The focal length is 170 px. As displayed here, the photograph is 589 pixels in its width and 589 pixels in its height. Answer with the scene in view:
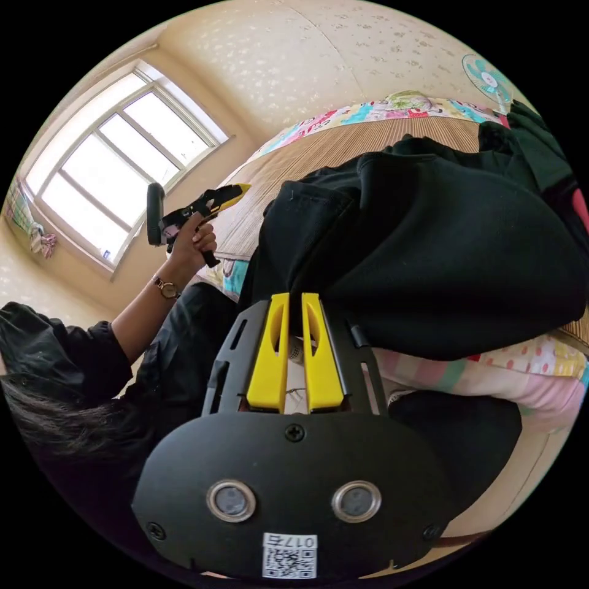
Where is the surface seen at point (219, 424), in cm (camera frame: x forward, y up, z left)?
(4.6, -4.2, 2.5)

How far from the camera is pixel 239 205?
1.904 feet

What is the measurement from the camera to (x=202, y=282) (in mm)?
470

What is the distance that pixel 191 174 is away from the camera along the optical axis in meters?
1.31

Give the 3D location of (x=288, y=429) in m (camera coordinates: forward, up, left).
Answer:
(0.047, -0.042, 0.002)

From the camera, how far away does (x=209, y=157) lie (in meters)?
1.35

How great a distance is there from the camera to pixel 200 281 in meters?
0.48

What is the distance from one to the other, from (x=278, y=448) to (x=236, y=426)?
1.6cm

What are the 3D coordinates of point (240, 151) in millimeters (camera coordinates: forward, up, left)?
(1538, 1768, 644)

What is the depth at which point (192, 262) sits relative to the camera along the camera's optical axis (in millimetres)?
294

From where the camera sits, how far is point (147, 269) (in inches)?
50.85

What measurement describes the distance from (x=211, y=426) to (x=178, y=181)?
6.804ft

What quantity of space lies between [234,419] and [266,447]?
0.047ft

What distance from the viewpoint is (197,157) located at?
1.36 m

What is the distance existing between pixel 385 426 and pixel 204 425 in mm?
61

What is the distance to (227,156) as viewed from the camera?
147.6 centimetres

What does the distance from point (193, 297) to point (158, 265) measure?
143.6 cm
